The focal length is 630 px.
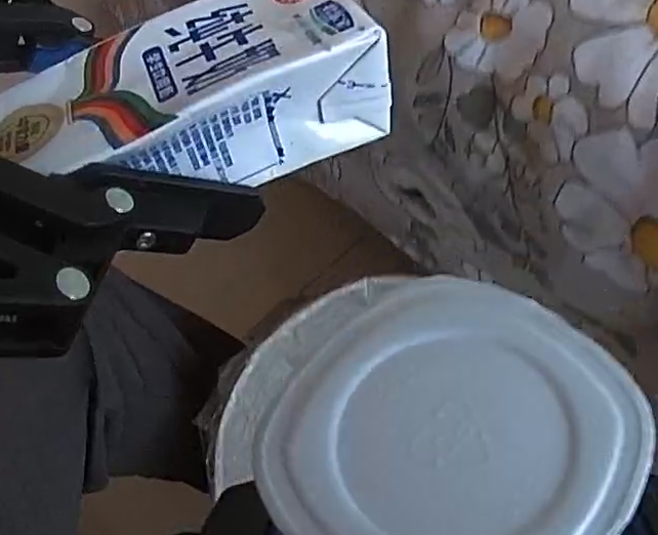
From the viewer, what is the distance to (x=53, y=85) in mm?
156

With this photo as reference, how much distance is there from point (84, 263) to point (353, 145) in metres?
0.082

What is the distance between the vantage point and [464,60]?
0.725 ft

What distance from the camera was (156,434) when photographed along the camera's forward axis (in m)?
0.419

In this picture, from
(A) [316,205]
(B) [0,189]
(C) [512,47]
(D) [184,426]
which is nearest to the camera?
(B) [0,189]

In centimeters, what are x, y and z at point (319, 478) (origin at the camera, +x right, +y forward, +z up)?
(-0.2, 7.4, -2.5)

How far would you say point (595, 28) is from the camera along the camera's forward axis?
7.11 inches

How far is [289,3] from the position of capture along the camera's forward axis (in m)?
0.158

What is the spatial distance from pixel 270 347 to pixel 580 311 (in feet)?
0.661

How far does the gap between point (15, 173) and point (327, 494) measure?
0.091 metres

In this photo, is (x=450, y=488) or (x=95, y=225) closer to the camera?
(x=450, y=488)

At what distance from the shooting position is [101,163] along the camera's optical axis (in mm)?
138

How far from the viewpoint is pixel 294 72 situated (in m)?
0.144

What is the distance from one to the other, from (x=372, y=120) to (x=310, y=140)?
0.018 meters

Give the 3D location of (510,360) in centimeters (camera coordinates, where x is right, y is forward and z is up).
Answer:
(2.3, 7.7, -1.2)

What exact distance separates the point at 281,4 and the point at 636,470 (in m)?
0.141

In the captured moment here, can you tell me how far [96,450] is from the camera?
364 mm

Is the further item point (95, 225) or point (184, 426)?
point (184, 426)

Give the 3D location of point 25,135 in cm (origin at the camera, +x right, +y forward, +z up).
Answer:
(-7.9, 14.6, 3.3)

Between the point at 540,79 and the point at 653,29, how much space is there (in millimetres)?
43

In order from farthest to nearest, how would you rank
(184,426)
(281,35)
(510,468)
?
(184,426) → (281,35) → (510,468)

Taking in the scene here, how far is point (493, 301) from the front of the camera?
82 mm
